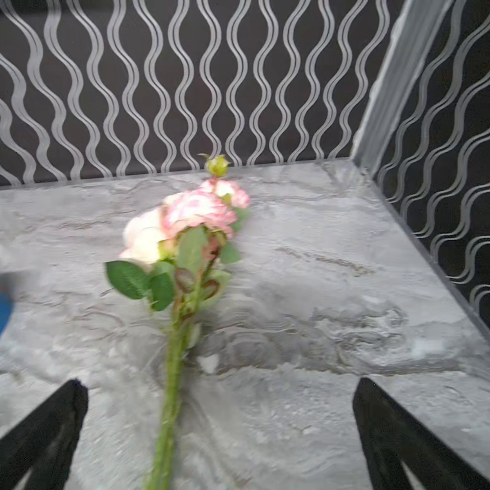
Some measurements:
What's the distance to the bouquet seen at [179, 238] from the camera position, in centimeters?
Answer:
29.1 cm.
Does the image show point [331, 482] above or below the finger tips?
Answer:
Point [331, 482] appears below the finger tips in the image.
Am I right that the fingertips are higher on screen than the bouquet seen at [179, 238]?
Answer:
No.
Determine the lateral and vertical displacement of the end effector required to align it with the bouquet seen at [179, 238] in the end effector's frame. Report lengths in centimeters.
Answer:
It's 4.6 cm to the left and 4.0 cm down in the gripper's frame.
